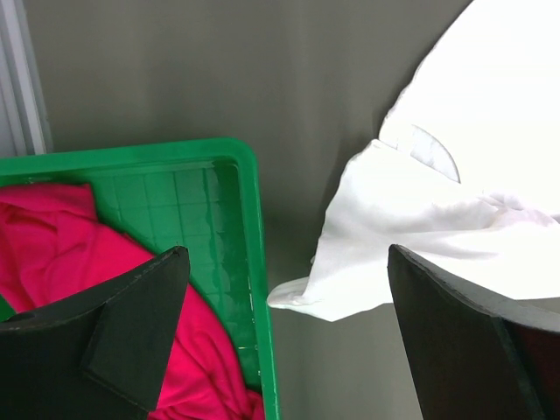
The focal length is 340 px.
[request] I need the depth offset of the spot at <310, 109> relative to the green bin near <247, 162>, please.
Options: 94 mm | 53 mm
[reply] 53 mm
[request] From this vantage point, how far off is the spot at <263, 188>?
Options: 284 mm | 572 mm | 70 mm | 141 mm
[reply] 284 mm
[request] Is the spot at <3, 172> farther from the camera than the spot at <108, 226>?
Options: No | Yes
[reply] No
[request] Along the viewing direction, how far away is the spot at <332, 68>?
Options: 174 mm | 114 mm | 265 mm | 75 mm
[reply] 265 mm
[request] How far away does the spot at <402, 54> sit from the point where this was shot?
Options: 262 mm | 175 mm | 393 mm
[reply] 262 mm
[request] Along the viewing direction, how far away is the spot at <225, 122>?
Options: 274 mm | 78 mm | 514 mm | 146 mm
[reply] 274 mm
